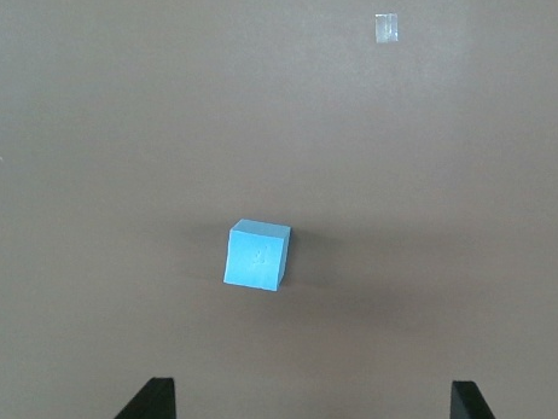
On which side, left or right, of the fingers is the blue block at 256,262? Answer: left
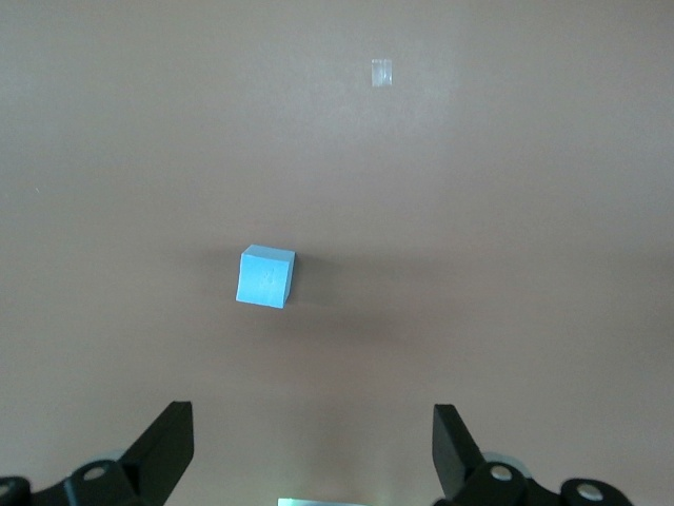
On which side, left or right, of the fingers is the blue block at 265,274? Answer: left
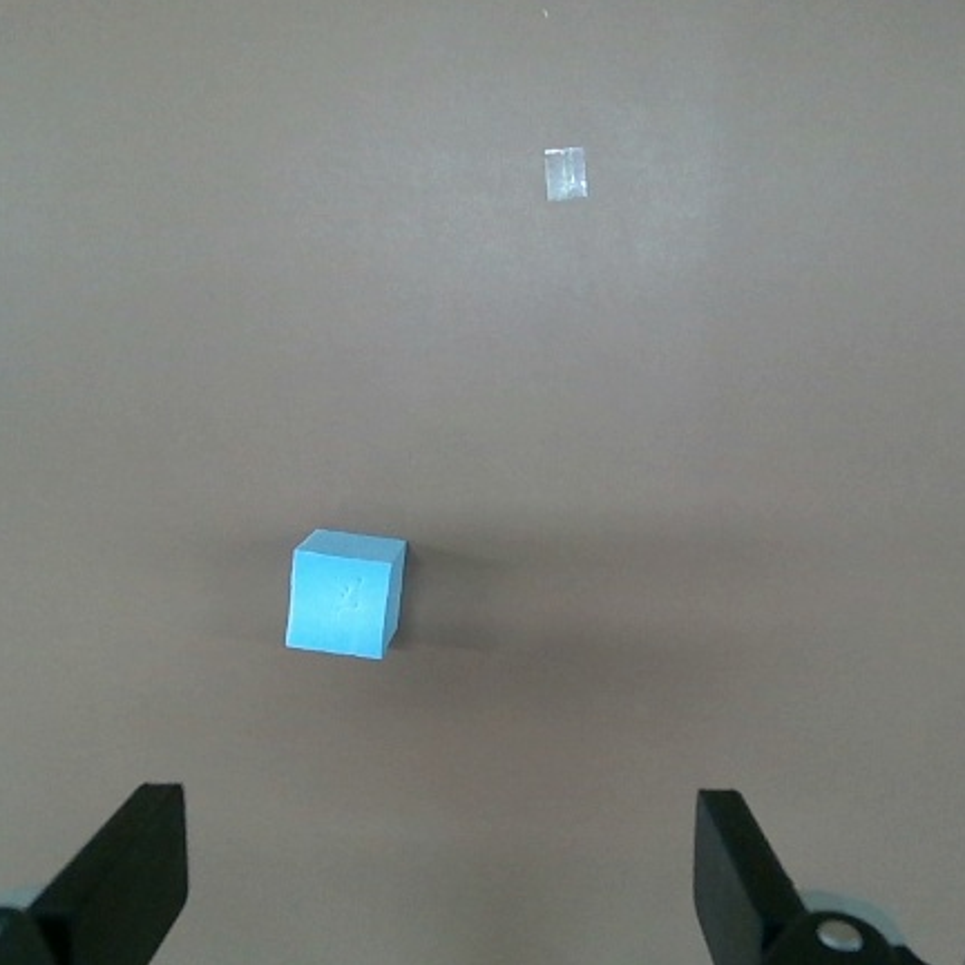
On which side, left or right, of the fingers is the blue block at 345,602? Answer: left
